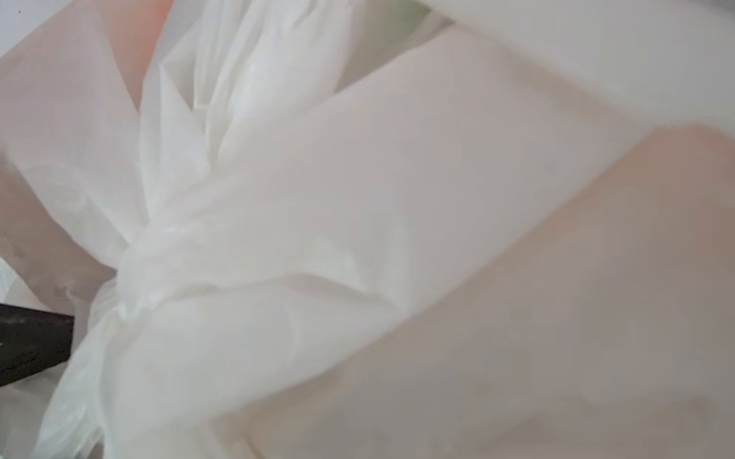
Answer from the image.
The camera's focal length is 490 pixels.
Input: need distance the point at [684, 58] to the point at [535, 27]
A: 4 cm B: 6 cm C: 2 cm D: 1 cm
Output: C: 2 cm
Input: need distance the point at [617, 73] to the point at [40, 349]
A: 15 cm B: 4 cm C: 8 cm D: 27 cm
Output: A: 15 cm
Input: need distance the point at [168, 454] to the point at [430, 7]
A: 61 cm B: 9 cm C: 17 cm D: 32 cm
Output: B: 9 cm
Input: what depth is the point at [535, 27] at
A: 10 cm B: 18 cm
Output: A: 10 cm
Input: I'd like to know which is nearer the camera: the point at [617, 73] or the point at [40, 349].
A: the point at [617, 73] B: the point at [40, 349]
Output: A: the point at [617, 73]
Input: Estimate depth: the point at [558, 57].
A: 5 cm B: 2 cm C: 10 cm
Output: C: 10 cm
